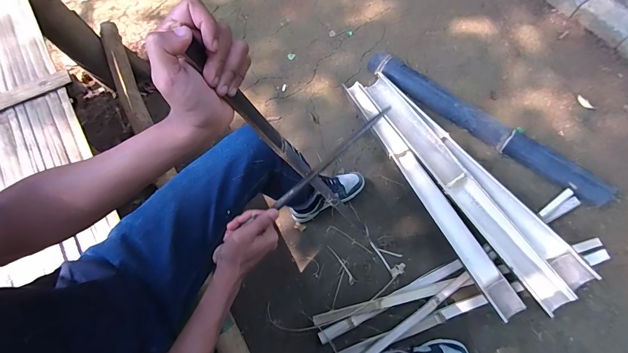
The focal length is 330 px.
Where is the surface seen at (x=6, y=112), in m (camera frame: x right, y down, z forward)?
(-0.671, -0.139, 0.719)

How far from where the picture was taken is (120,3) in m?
1.484

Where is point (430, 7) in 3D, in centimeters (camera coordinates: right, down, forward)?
(52.0, -75.4, 147.1)

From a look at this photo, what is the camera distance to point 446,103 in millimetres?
1214

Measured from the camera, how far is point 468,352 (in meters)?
0.890

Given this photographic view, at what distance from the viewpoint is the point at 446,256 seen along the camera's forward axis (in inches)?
39.46

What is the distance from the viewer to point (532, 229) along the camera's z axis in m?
0.978

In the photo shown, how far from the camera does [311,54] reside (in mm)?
1387

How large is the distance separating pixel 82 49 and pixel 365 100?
1.023 meters

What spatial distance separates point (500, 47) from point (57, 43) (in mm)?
1668

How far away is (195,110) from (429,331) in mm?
930

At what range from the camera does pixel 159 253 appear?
50.7 cm

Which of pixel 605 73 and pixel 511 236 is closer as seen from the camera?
pixel 511 236

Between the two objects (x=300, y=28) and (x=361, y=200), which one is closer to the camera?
(x=361, y=200)

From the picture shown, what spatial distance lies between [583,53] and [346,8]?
1005mm

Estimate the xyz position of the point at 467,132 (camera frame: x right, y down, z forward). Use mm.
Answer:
(558, -158, 1192)

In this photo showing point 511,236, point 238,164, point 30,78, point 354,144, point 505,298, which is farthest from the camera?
point 354,144

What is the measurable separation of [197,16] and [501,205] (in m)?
1.030

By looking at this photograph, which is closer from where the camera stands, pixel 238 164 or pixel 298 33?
pixel 238 164

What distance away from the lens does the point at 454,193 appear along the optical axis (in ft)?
3.468

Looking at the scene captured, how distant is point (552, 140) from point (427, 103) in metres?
0.460

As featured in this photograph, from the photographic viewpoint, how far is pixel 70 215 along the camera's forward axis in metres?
0.325

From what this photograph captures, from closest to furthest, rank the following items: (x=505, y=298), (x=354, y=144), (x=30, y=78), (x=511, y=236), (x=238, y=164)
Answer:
(x=238, y=164) < (x=30, y=78) < (x=505, y=298) < (x=511, y=236) < (x=354, y=144)
